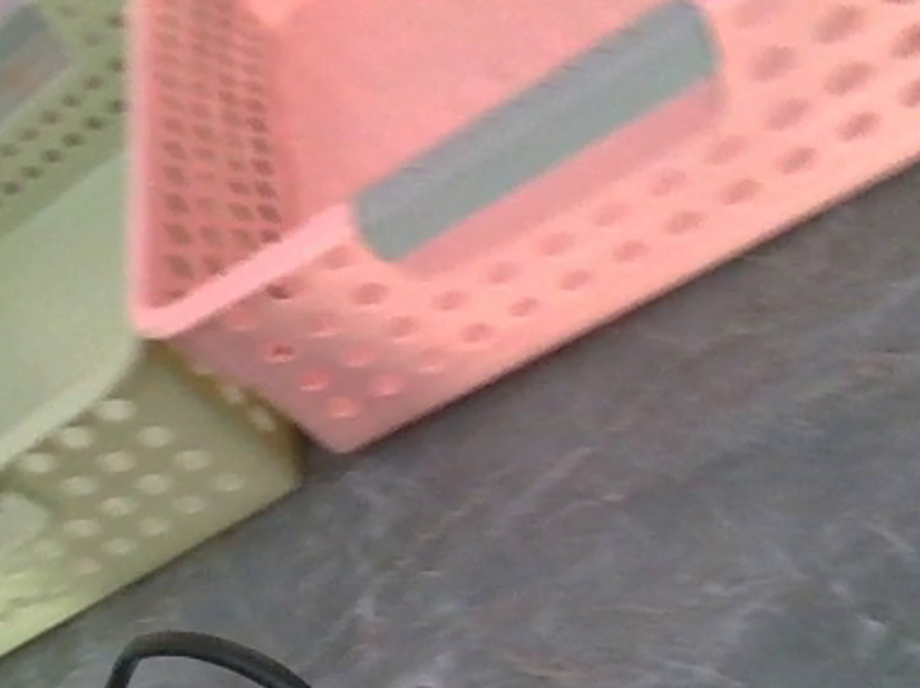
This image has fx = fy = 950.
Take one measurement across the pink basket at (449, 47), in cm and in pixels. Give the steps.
Real size ~ 20.4 cm
Edge pixels: (137, 168), (896, 168)
Apparent size = 896 - 137 = 759 px
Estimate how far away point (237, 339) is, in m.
0.238
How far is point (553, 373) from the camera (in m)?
0.268
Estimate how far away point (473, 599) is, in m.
0.248
